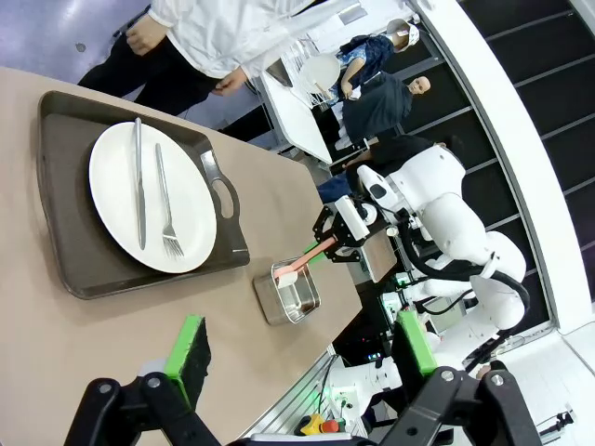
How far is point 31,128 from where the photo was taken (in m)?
0.326

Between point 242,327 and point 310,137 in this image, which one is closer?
point 242,327

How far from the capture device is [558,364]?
105.32 inches

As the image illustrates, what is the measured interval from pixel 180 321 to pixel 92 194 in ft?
0.706

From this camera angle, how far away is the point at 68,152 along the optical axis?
37.2cm

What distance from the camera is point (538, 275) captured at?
363.6cm

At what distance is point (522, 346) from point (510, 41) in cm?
398.2

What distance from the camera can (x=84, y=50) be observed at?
139.2cm

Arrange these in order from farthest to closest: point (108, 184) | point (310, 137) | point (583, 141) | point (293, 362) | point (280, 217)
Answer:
1. point (583, 141)
2. point (310, 137)
3. point (280, 217)
4. point (293, 362)
5. point (108, 184)

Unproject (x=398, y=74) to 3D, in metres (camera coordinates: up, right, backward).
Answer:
(2.093, 1.385, -4.151)

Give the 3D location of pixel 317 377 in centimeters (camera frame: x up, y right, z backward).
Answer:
(-47.9, 6.7, -101.3)

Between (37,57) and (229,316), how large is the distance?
1.548m

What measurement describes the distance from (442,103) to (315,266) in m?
3.944

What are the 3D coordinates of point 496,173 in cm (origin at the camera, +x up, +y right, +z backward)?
(70.8, 257.6, -379.6)

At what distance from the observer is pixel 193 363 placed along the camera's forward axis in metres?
0.125

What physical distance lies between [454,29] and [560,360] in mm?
4262

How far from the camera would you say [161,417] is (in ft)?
0.283

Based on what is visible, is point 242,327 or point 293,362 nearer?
point 242,327

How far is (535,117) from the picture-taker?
333.4 cm

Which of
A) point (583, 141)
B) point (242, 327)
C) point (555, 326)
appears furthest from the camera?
point (555, 326)

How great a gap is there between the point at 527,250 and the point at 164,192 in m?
4.538

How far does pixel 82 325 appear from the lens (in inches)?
12.45

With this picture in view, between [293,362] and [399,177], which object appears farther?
[293,362]
